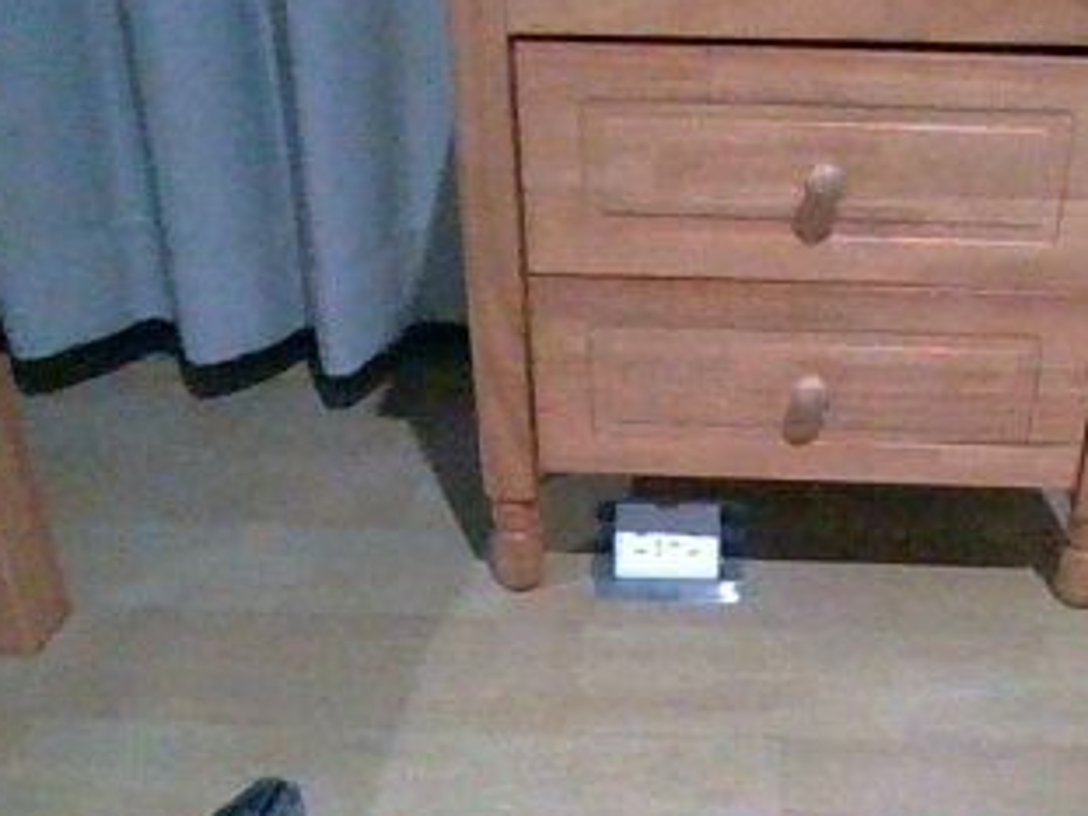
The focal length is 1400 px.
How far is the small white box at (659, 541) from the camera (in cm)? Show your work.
True size ≈ 7.8 cm
Opposite edges: (613, 541), (718, 541)
Size in pixels = 718 − 613 = 105 px
Depth = focal length × true size ÷ size in pixels = 1400 × 7.8 ÷ 105 = 104.0 cm
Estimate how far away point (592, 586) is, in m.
1.038
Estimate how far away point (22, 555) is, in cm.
91.5
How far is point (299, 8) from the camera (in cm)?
105.6
